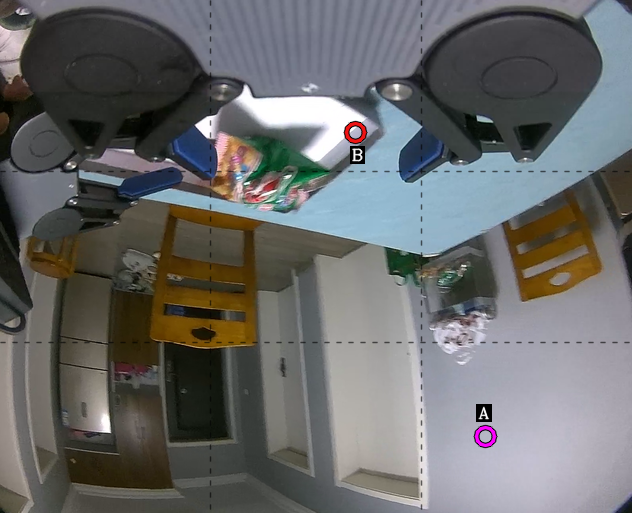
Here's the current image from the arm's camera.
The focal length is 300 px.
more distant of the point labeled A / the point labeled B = the point labeled A
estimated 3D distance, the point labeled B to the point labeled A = 157 cm
